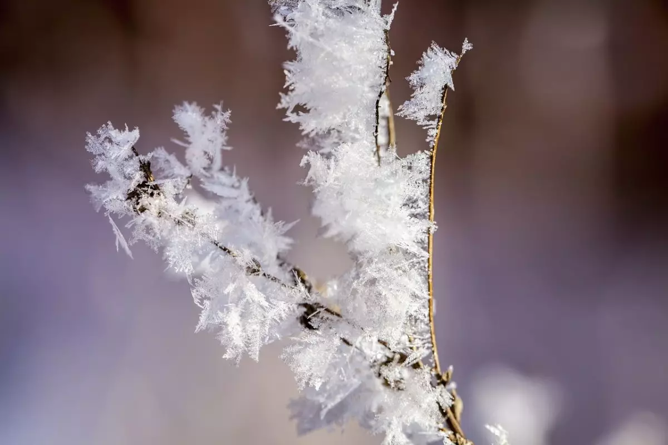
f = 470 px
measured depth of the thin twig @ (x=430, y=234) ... 7.6 centimetres.
